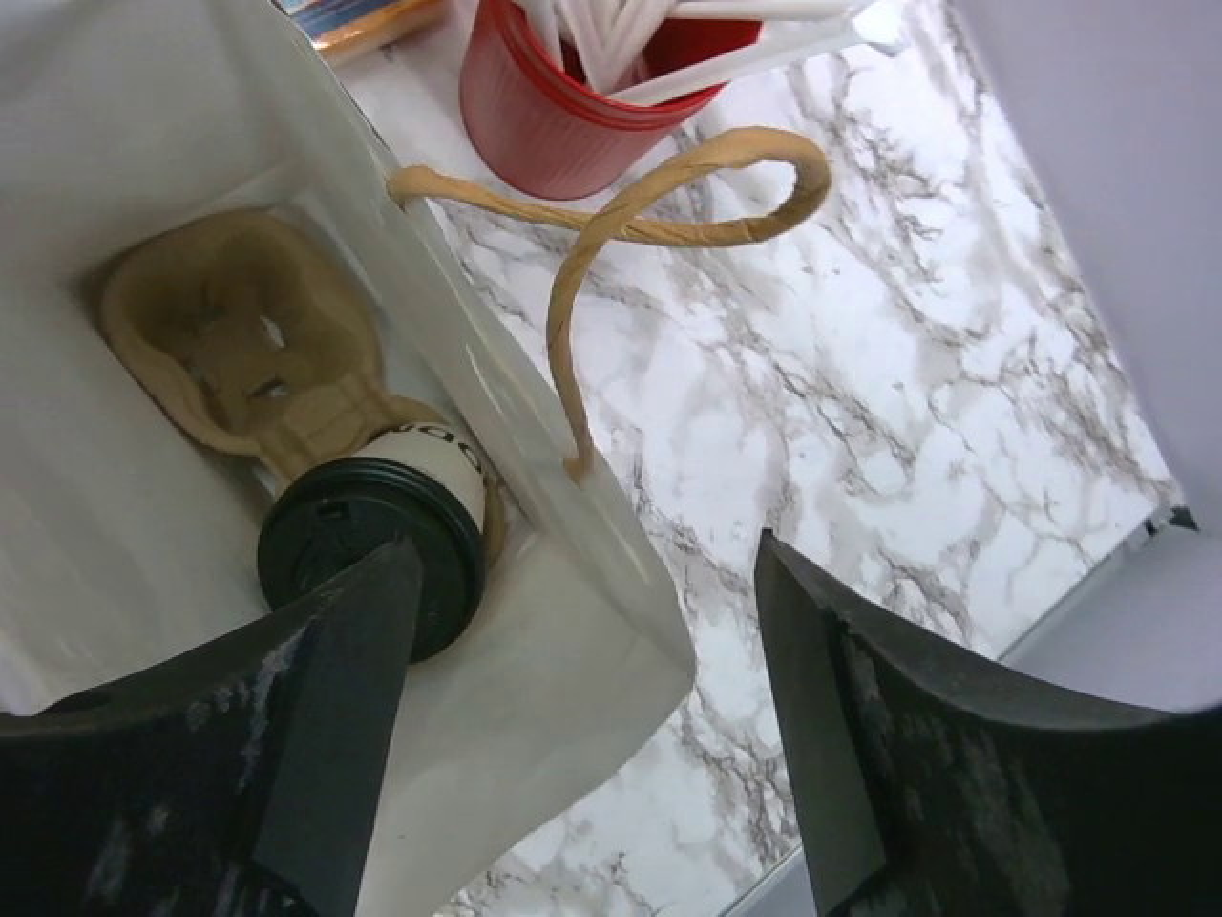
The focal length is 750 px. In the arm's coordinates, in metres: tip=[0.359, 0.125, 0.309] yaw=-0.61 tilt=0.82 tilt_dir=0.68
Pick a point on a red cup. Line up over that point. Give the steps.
Red cup: pixel (548, 134)
Where the gripper would land: (471, 466)
Error right in the picture ≈ 0.036 m
Error up in the picture ≈ 0.148 m
Picture right, in the arm's axes = (cos(yaw), sin(yaw)) = (cos(-0.61), sin(-0.61)) = (0.820, -0.573)
Picture up, in the arm's axes = (-sin(yaw), cos(yaw)) = (0.573, 0.820)
Move = error right · picture right + error up · picture up = 0.036 · (0.820, -0.573) + 0.148 · (0.573, 0.820) = (0.114, 0.101) m
Goal = tip + move = (0.359, 0.125) + (0.114, 0.101) = (0.473, 0.226) m
Distance to move = √(0.114² + 0.101²) = 0.152 m
Lined up before the move (within 0.02 m)? 0.152 ≥ 0.02, so no
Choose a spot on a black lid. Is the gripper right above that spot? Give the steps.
Black lid: pixel (346, 507)
Where the gripper would land: (471, 466)
Error right in the picture ≈ -0.053 m
Error up in the picture ≈ -0.008 m
Picture right, in the arm's axes = (cos(yaw), sin(yaw)) = (cos(-0.61), sin(-0.61)) = (0.820, -0.573)
Picture up, in the arm's axes = (-sin(yaw), cos(yaw)) = (0.573, 0.820)
Move = error right · picture right + error up · picture up = -0.053 · (0.820, -0.573) + (-0.008) · (0.573, 0.820) = (-0.048, 0.024) m
Goal = tip + move = (0.359, 0.125) + (-0.048, 0.024) = (0.311, 0.149) m
Distance to move = √((-0.048)² + 0.024²) = 0.054 m
Lined up (within 0.02 m)? 0.054 ≥ 0.02, so no
